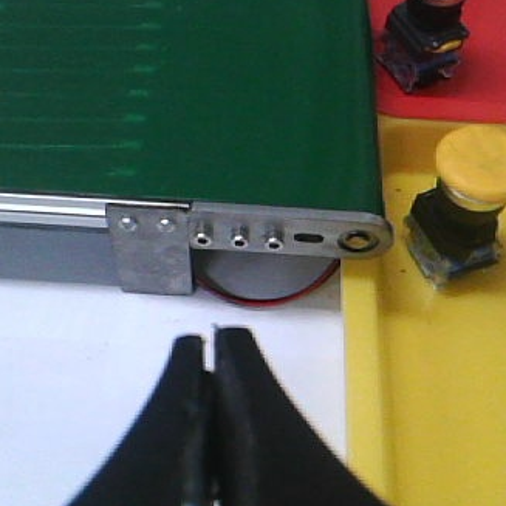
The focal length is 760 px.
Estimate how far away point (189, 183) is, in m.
0.307
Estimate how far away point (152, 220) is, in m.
0.308
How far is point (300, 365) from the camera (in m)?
0.337
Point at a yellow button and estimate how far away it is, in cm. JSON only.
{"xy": [483, 163], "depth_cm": 30.5}
